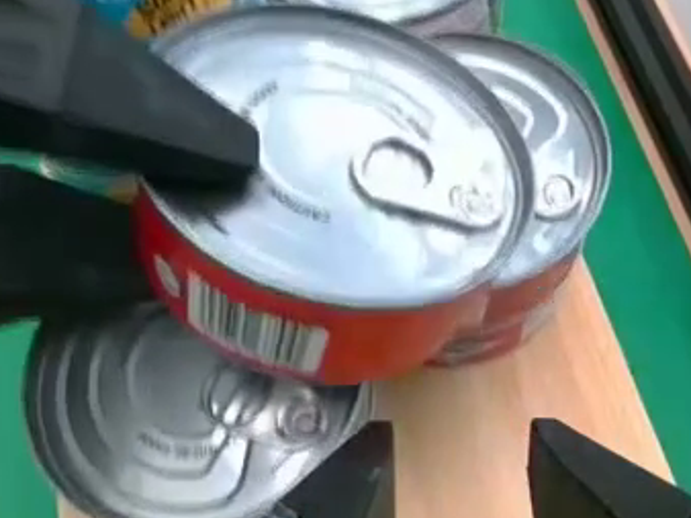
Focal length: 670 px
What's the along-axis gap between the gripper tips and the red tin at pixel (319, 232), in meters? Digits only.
0.031
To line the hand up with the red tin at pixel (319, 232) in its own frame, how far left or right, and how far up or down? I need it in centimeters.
2.4 left / 3.1 up
